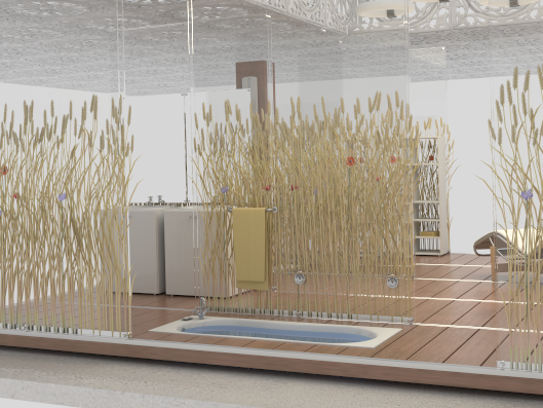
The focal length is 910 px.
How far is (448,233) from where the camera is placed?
38.5 ft

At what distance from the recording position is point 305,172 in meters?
7.10

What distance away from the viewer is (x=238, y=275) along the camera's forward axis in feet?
23.9

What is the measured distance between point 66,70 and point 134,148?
8.89 feet

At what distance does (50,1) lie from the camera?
6.46 meters

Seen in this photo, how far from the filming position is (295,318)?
7.18m

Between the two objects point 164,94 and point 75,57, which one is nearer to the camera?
point 75,57

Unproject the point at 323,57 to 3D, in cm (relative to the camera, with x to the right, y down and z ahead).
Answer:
(40, -112, 699)

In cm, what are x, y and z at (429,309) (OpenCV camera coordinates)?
(126, 85, 750)

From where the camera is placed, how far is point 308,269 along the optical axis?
7.05 meters

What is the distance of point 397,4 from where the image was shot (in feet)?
22.1

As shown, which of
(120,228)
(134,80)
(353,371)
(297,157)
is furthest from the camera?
(134,80)

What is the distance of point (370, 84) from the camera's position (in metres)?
6.86

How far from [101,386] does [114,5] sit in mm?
2592

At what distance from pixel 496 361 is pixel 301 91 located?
2571 millimetres

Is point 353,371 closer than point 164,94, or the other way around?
point 353,371

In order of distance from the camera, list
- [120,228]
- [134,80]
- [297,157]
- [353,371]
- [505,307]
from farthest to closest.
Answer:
1. [134,80]
2. [297,157]
3. [120,228]
4. [353,371]
5. [505,307]

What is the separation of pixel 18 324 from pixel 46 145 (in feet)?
4.47

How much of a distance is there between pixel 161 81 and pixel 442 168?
418 centimetres

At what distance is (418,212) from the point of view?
1182cm

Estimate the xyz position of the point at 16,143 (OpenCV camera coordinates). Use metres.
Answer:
(-1.89, -0.45, 6.64)

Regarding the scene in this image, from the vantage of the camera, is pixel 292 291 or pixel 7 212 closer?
pixel 7 212

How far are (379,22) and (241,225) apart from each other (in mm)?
1888
